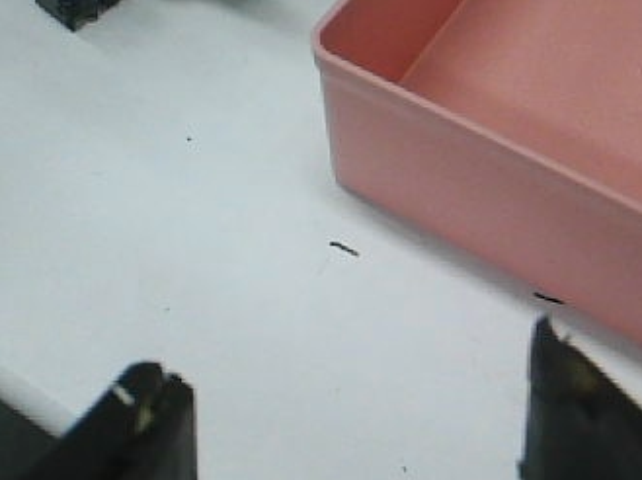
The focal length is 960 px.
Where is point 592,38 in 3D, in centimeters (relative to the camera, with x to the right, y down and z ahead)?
(15.1, -11.3, 52.8)

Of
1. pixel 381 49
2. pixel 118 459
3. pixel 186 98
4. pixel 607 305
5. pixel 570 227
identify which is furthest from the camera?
pixel 186 98

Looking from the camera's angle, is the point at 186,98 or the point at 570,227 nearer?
the point at 570,227

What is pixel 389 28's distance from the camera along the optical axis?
0.46 meters

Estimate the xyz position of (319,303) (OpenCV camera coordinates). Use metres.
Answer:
(-0.001, 0.029, 0.445)

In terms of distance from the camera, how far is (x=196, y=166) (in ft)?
1.59

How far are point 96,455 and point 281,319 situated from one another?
1.150 ft

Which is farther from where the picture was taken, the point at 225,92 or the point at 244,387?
the point at 225,92

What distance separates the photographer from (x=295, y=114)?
50.3 centimetres

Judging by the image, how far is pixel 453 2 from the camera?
1.738 feet

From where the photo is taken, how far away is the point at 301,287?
449 mm

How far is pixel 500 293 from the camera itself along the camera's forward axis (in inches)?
17.71

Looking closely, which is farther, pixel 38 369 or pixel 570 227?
pixel 38 369

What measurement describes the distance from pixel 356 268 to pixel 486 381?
7.9 cm

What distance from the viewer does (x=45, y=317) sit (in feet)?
1.44

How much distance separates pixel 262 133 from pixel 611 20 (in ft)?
0.69

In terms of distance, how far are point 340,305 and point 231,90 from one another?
14.0 cm

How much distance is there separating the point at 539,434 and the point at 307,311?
1.096 feet

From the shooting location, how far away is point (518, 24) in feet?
1.75

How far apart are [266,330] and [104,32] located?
20.5 centimetres

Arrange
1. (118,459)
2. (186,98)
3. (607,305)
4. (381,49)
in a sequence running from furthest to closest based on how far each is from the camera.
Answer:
1. (186,98)
2. (381,49)
3. (607,305)
4. (118,459)

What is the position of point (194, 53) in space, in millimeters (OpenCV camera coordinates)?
(-70, -102, 523)

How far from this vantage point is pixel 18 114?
498 millimetres
